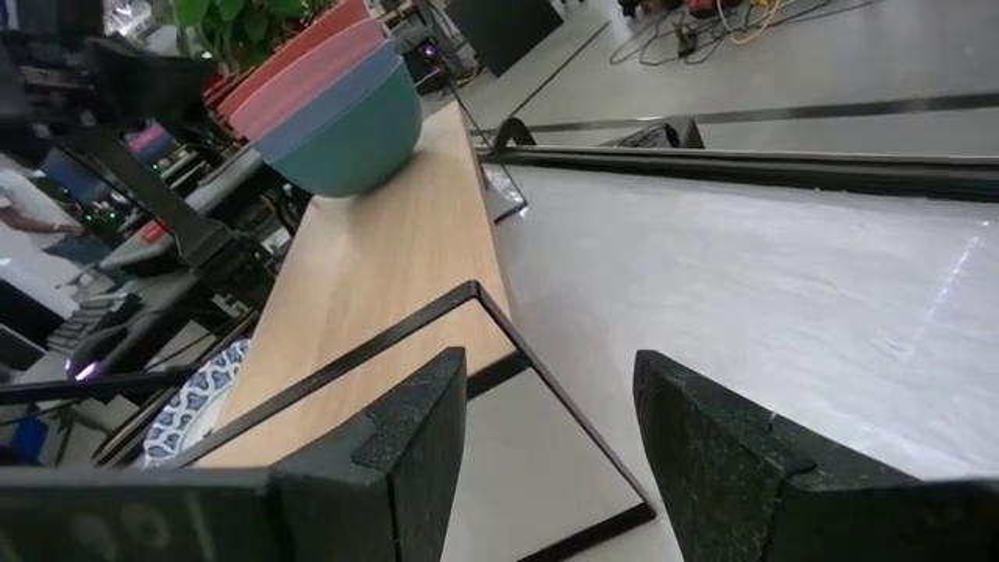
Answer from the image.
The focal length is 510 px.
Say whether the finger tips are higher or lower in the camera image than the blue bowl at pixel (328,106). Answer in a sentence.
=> In the camera image, the finger tips appear lower than the blue bowl at pixel (328,106).
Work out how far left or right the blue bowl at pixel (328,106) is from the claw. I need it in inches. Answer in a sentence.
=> The lateral move that lines the hand up with the blue bowl at pixel (328,106) is 6.2 inches to the left.
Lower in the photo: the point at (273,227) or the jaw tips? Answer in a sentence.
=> The jaw tips are lower in the photo.
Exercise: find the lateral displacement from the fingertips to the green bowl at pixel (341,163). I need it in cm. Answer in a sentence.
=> Compared with the fingertips, the green bowl at pixel (341,163) sits off to the side by 15.8 centimetres to the left.
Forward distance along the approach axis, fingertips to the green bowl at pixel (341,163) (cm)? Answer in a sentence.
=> The remaining forward travel before the fingers are even with the green bowl at pixel (341,163) is 35.8 centimetres.
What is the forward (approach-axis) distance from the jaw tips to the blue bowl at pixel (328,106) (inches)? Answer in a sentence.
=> For the fingertips to be even with the blue bowl at pixel (328,106), the arm must advance 13.4 inches.
